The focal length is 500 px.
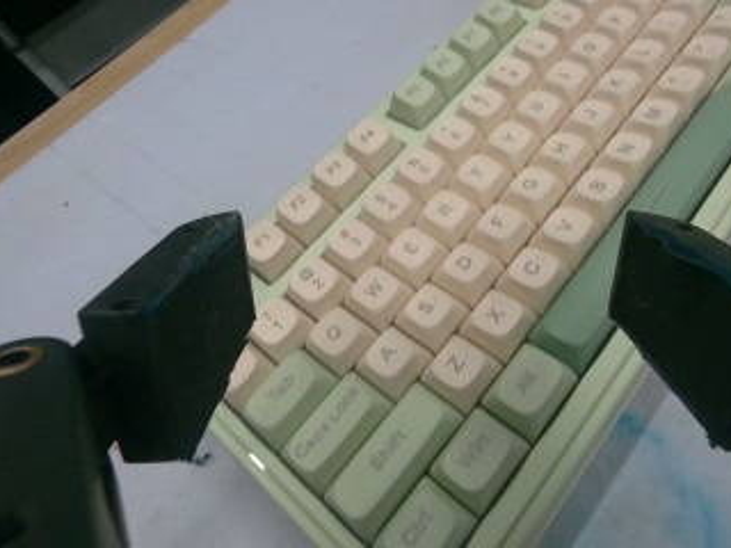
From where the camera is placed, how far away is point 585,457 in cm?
13.2

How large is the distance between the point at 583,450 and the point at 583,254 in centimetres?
5.8

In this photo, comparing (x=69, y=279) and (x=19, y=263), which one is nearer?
(x=69, y=279)

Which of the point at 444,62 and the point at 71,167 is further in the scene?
the point at 71,167

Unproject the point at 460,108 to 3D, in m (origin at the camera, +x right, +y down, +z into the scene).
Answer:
(0.037, -0.065, 0.191)

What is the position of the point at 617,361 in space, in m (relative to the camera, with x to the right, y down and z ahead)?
(0.071, 0.025, 0.134)

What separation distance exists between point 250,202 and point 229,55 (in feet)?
0.482

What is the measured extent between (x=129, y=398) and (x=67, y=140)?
0.338m

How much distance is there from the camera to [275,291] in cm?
17.8

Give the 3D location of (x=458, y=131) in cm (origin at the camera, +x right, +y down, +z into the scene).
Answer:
(3.5, -5.4, 18.4)

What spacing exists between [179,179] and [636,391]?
0.249 m

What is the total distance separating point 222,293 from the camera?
94 mm

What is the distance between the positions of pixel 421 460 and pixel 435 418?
0.037 ft

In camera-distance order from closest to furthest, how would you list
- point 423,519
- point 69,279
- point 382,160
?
point 423,519, point 382,160, point 69,279

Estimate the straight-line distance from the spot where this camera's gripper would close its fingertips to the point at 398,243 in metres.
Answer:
0.061

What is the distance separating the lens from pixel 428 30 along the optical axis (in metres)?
0.288

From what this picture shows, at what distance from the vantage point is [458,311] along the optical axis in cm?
15.1

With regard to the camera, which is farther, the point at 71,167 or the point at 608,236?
the point at 71,167

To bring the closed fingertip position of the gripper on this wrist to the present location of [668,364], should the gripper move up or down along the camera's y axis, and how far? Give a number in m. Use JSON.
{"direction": "down", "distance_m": 0.021}

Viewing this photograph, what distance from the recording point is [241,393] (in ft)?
0.514

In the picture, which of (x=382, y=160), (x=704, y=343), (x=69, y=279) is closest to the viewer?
(x=704, y=343)

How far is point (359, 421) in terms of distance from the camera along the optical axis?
140 mm

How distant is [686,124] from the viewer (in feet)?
0.544

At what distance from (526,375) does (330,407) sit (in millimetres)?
57

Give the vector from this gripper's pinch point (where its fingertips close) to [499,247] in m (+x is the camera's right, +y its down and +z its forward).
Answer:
(0.029, -0.004, 0.050)

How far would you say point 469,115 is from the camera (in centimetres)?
18.8

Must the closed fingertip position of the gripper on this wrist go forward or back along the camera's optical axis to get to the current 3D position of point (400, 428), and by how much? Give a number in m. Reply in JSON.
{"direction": "forward", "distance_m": 0.028}
